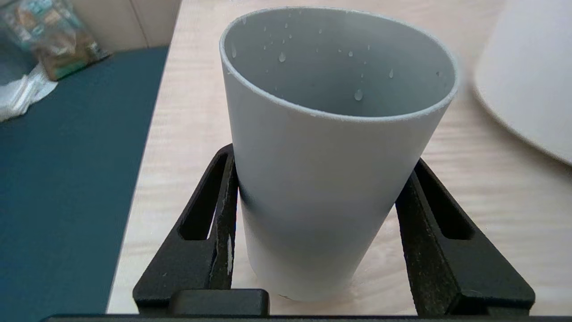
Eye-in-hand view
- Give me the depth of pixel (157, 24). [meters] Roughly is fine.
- 0.95 metres
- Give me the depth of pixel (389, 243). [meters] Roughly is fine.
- 0.16 metres
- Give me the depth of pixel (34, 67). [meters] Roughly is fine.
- 0.84 metres
